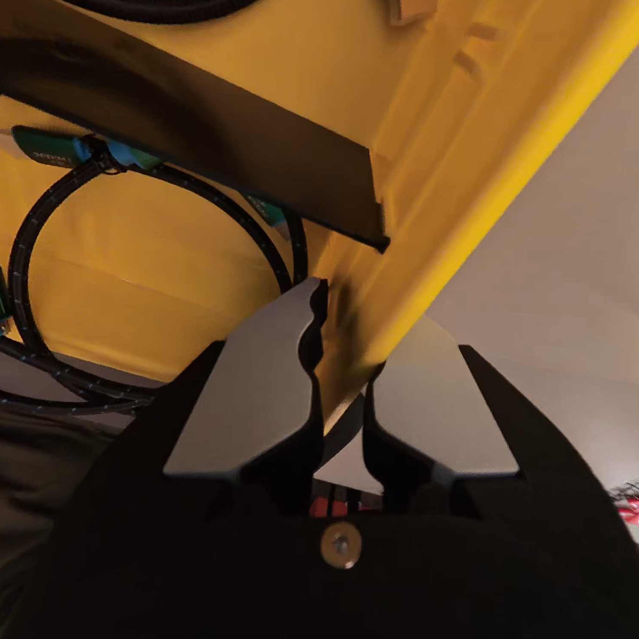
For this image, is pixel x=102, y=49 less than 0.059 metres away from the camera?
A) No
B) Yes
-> A
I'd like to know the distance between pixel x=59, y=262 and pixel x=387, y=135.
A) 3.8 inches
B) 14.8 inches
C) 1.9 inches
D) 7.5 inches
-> D
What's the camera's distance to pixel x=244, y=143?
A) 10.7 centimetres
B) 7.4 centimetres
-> A
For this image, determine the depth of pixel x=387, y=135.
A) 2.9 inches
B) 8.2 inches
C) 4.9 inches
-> C
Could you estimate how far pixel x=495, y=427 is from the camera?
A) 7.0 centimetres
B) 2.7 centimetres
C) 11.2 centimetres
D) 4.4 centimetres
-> A
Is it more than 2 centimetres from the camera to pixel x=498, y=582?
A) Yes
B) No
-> A
